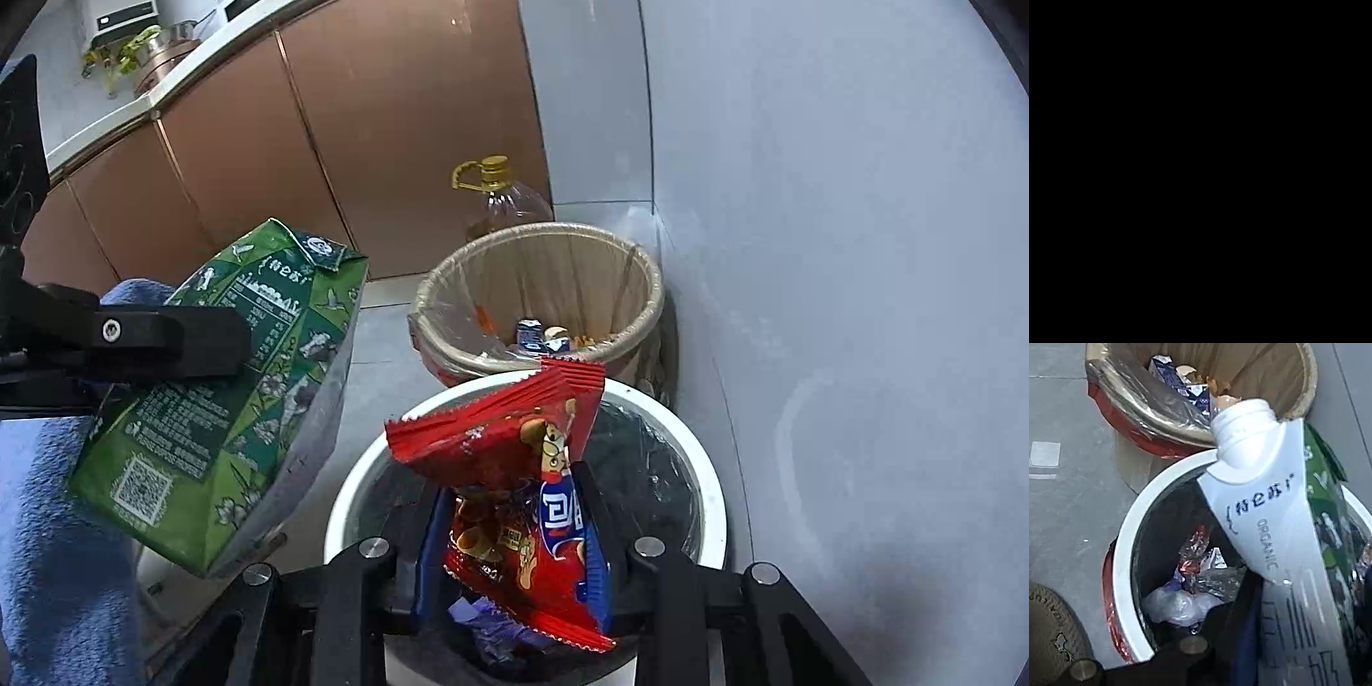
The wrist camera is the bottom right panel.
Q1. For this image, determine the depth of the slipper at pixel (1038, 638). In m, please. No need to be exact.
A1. Roughly 0.49 m.

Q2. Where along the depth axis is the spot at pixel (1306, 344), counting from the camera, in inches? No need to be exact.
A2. Roughly 17 in.

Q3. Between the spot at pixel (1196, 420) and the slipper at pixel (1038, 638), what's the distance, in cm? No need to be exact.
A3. Roughly 38 cm.

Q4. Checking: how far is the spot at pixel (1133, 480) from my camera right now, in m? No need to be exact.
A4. Roughly 0.55 m.

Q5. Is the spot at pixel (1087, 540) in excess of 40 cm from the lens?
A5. Yep.

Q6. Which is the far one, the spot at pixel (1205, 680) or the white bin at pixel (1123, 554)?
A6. The white bin at pixel (1123, 554).

